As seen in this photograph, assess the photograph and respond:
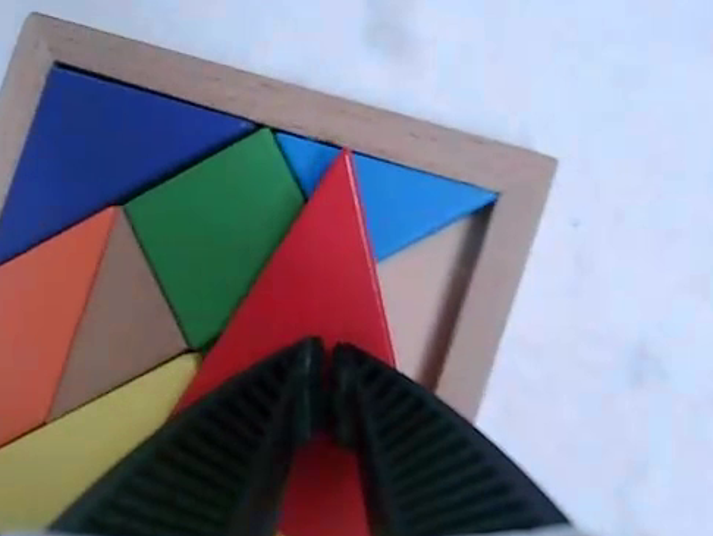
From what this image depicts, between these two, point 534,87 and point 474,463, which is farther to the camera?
point 534,87

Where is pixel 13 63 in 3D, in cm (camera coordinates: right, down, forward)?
(-7.6, -4.5, 14.6)

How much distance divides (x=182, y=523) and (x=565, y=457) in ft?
0.280

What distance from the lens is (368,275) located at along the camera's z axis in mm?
136

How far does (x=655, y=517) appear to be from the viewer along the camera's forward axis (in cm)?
13.7

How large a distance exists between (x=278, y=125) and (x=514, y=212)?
53 mm

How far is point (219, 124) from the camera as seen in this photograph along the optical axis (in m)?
0.142

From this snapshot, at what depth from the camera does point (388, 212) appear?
0.447 feet

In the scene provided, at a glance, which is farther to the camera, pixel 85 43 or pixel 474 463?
pixel 85 43

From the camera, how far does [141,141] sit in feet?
0.475

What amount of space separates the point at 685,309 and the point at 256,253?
89 millimetres

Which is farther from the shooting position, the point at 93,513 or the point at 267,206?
the point at 267,206

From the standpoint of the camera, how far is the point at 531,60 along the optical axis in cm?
13.9

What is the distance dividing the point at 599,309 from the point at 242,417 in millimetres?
77

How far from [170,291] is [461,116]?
0.073 m

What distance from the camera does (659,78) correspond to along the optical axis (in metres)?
0.136

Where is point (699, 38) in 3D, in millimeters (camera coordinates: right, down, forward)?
(70, -47, 135)

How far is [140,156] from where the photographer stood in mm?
145

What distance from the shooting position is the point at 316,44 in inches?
5.65

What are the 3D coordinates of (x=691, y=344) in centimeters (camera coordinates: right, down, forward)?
(6.8, 1.6, 13.6)

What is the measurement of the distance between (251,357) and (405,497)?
0.194ft
